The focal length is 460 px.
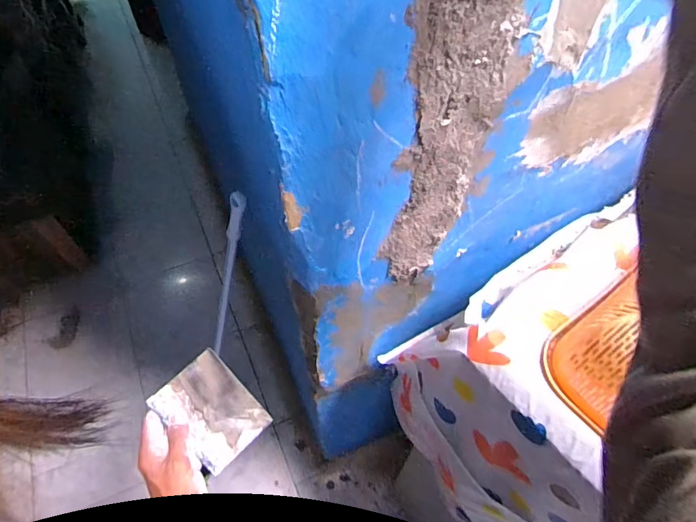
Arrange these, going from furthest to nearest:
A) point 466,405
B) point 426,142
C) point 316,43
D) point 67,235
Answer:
point 67,235 > point 466,405 > point 426,142 > point 316,43

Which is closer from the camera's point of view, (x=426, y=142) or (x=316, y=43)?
(x=316, y=43)

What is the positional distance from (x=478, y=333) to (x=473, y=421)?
0.460 ft

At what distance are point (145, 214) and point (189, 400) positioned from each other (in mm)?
1649

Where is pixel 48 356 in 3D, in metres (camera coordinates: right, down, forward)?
(-1.236, 0.392, 1.800)

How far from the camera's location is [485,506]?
0.72 m

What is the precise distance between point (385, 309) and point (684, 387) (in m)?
0.47

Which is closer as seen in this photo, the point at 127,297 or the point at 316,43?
the point at 316,43

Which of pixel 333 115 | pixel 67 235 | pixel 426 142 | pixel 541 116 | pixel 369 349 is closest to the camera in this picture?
pixel 333 115

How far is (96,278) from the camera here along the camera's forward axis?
192.3 centimetres

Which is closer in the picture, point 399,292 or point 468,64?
point 468,64

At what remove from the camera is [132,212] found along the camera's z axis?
1948mm

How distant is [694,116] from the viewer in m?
0.22

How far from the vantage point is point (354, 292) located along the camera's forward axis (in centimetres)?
61.0

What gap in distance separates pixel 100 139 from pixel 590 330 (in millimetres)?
1968

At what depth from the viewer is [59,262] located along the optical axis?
184.8 cm

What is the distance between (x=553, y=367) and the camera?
52.7 centimetres

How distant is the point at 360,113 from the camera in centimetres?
37.1

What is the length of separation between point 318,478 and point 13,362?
1262 mm

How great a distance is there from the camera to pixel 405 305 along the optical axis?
74.1 cm

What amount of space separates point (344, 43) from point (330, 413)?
139.4cm

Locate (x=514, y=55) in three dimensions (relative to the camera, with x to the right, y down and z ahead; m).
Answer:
(0.141, -0.176, 0.404)

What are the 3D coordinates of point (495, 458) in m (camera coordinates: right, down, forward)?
(0.193, 0.260, 0.622)
